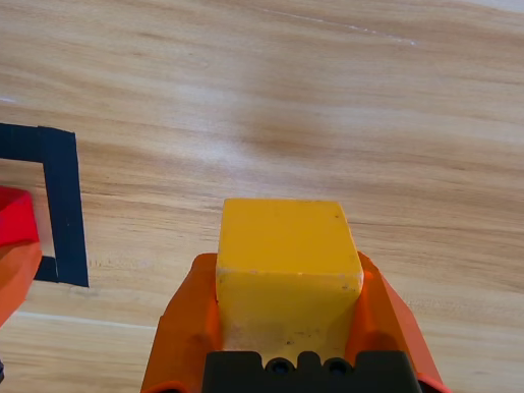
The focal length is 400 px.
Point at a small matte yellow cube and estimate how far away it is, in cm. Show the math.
Position in the image: (289, 272)
Endpoints: (216, 280), (361, 283)
Size in pixels = sqrt((361 - 216)**2 + (283 - 280)**2) = 145 px
Physical size ~ 4.1 cm
Depth = focal length * physical size / size in pixels = 400 * 4.1 / 145 = 11.3 cm
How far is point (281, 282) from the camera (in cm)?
11.2
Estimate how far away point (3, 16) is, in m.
0.188
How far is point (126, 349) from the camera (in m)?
0.288
